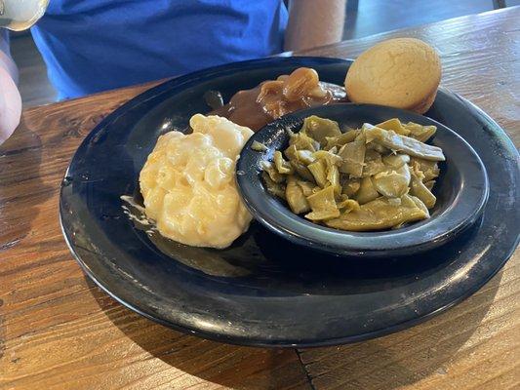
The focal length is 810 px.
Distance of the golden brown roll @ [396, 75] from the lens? Around 22.5 inches
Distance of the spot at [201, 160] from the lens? Around 20.2 inches
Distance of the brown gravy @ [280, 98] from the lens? Around 23.0 inches
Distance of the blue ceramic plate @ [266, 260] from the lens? Around 19.3 inches
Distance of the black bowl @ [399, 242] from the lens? Around 17.5 inches
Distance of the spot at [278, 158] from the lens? Around 20.3 inches
